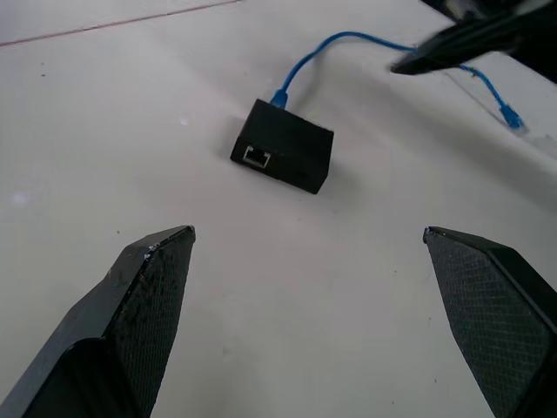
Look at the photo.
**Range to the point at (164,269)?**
About 7.9 centimetres

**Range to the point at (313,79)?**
About 28.7 centimetres

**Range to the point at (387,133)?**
About 27.9 centimetres

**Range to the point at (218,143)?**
About 20.7 centimetres

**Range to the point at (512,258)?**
About 7.3 centimetres

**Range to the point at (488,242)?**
About 8.1 centimetres

